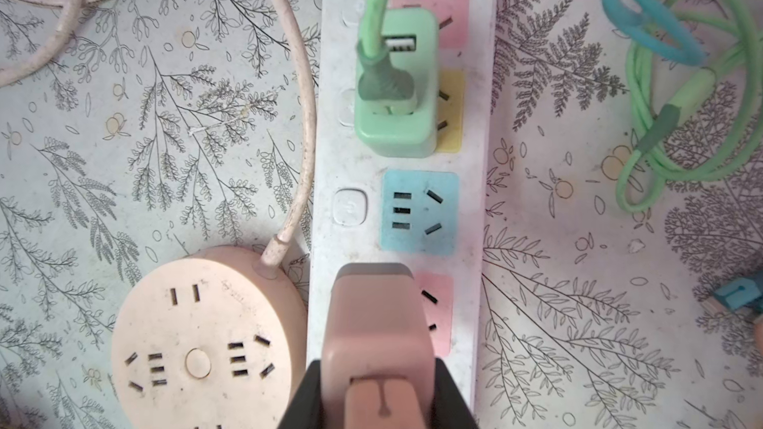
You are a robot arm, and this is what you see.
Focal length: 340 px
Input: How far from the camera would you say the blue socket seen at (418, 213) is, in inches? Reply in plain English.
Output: Looking through the camera, the blue socket seen at (418, 213) is about 6.0 inches away.
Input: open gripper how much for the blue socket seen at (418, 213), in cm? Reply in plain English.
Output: The real width of the blue socket seen at (418, 213) is roughly 3.3 centimeters.
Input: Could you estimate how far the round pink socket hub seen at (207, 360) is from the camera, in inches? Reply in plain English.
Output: The z-distance from the camera to the round pink socket hub seen at (207, 360) is 6.7 inches.
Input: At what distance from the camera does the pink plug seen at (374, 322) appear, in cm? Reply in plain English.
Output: The range from the camera to the pink plug seen at (374, 322) is 7.9 centimeters.
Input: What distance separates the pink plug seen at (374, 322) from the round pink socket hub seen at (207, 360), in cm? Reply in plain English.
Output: The actual distance between the pink plug seen at (374, 322) and the round pink socket hub seen at (207, 360) is close to 13.5 centimeters.
